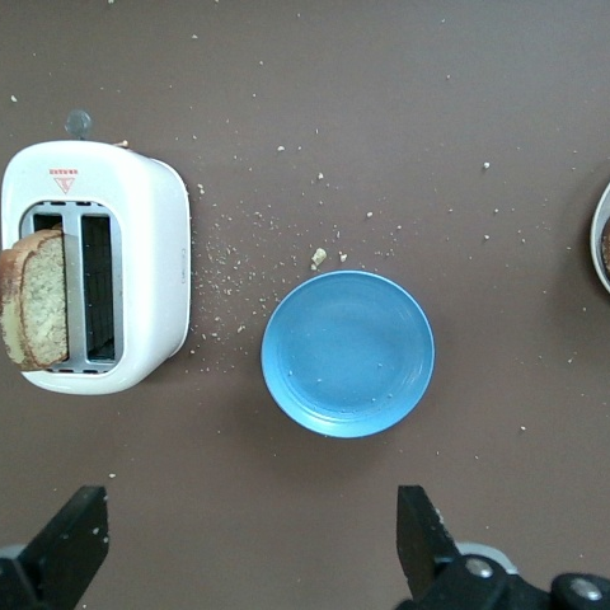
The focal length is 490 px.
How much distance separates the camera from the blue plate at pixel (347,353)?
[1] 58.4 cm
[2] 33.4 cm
1
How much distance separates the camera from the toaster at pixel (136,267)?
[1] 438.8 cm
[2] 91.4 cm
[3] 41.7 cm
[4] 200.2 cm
3
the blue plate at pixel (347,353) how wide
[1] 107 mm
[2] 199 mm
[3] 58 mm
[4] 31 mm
2
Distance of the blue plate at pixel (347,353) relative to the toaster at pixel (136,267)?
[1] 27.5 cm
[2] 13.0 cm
1
